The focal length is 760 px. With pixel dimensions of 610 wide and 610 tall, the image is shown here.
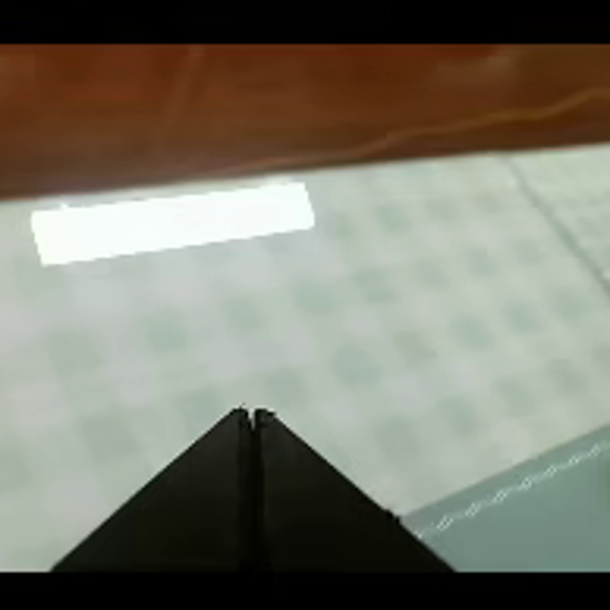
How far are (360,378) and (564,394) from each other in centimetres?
23.4

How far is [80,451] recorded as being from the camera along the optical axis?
521mm

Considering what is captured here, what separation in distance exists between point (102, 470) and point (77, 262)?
0.588 feet

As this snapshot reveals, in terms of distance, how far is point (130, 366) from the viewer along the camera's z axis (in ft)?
1.889

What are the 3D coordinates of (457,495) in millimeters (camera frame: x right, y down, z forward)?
(128, 160, 640)

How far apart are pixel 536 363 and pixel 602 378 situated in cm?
8.6

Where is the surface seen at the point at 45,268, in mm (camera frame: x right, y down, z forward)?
(-206, -29, 590)

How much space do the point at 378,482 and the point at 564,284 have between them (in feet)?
1.266

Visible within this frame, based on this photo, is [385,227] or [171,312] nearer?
[171,312]

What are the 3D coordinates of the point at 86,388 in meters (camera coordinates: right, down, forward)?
(-0.161, 0.062, 0.549)

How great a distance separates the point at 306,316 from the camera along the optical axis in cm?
68.6

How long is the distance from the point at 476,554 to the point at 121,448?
11.73 inches

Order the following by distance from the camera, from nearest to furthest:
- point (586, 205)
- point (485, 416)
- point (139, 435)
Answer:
point (139, 435)
point (485, 416)
point (586, 205)

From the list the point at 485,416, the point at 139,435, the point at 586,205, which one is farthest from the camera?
the point at 586,205

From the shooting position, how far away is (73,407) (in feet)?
1.762

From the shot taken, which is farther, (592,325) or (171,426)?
(592,325)

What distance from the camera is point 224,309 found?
2.123 ft

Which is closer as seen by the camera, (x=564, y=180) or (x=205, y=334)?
(x=205, y=334)

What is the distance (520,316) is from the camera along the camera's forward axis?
0.809 m

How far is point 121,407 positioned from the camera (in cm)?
55.4

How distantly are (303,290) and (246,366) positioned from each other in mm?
110

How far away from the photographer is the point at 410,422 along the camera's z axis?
0.665 meters

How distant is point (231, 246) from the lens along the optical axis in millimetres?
692
